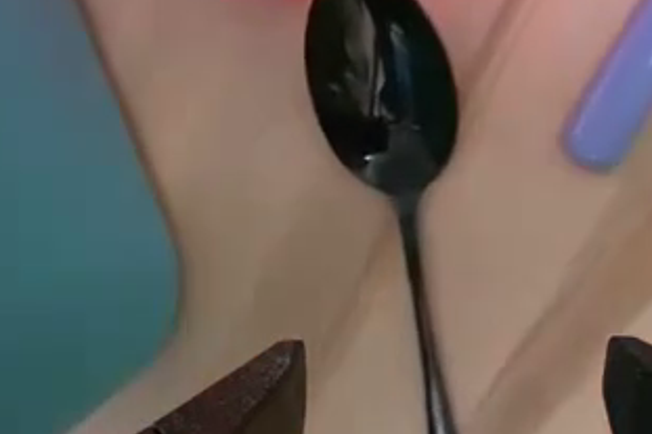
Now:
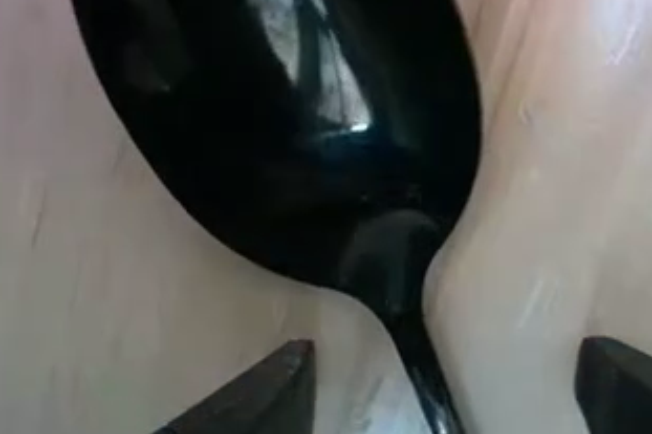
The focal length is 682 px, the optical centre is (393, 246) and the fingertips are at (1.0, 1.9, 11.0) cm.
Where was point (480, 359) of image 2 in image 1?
[439, 251]
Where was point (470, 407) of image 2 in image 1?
[431, 287]
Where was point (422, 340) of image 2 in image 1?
[412, 237]
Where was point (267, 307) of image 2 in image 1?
[343, 204]
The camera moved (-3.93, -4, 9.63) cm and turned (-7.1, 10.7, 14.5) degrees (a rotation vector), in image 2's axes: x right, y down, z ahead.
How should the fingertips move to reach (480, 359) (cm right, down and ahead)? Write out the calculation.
Match in image 1: (439, 251)
Lens distortion: small
Without the rotation = (439, 251) rotated by (7.1, -10.7, -14.5) degrees = (301, 171)
Parallax in y = 171 - 359 = -188 px
Pixels from centre = 171 - 246 = -75 px
Depth = (focal length * move down - pixels from centre * move ahead) / parallax = (682 * (-4) - (-75) * 9.63) / (-188) = (-2728 - (-722.25)) / (-188) = -2005.75 / (-188) = 10.7 cm
Right of the camera = (x - centre x) * depth / focal length = (480 - 393) * 10.7 / 682 = 1.4 cm
Down from the camera = (y - centre y) * depth / focal length = (359 - 246) * 10.7 / 682 = 1.8 cm
From the fingertips = (right, down, depth) - fingertips = (1.4, 1.8, 10.7) - (1.0, 1.9, 11.0) = (0.4, -0.1, -0.3) cm
Between the fingers? yes
